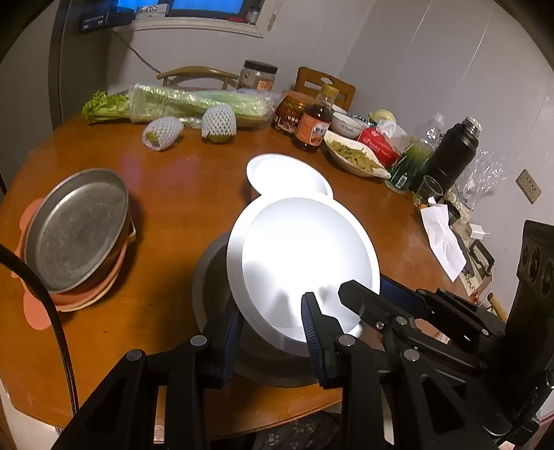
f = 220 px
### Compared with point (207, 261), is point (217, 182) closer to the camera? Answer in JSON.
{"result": false}

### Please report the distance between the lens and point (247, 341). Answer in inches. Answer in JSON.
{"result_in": 5.2}

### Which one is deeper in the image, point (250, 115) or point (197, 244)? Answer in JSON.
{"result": "point (250, 115)"}

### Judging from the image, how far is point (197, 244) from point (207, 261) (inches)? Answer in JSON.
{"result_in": 2.5}

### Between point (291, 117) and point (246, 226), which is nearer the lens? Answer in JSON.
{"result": "point (246, 226)"}

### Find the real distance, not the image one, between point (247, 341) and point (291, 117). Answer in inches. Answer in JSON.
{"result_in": 17.7}

